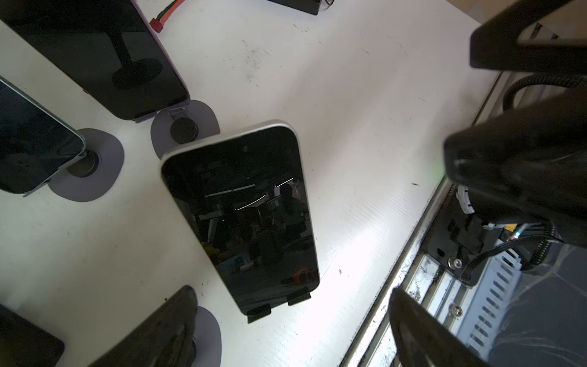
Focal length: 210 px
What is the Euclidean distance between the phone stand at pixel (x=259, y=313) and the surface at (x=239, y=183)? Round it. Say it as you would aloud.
twelve centimetres
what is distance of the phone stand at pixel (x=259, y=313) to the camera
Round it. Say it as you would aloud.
seventeen centimetres
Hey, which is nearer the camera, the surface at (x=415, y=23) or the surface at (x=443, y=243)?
the surface at (x=443, y=243)
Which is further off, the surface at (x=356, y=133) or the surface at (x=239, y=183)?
the surface at (x=356, y=133)
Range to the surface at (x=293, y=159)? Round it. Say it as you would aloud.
eleven centimetres
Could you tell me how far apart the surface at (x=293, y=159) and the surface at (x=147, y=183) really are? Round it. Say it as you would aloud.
twenty-two centimetres
